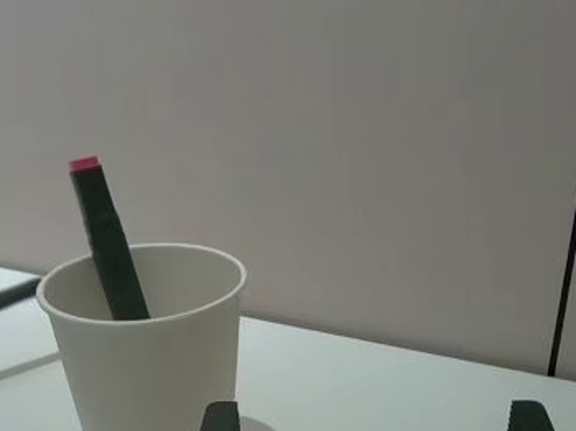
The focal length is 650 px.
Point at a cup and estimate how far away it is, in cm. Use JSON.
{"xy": [145, 379], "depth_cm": 25.6}
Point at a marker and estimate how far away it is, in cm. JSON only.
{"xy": [109, 247], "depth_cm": 29.8}
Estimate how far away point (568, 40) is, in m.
0.354
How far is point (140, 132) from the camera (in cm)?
47.9
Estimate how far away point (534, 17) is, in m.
0.356
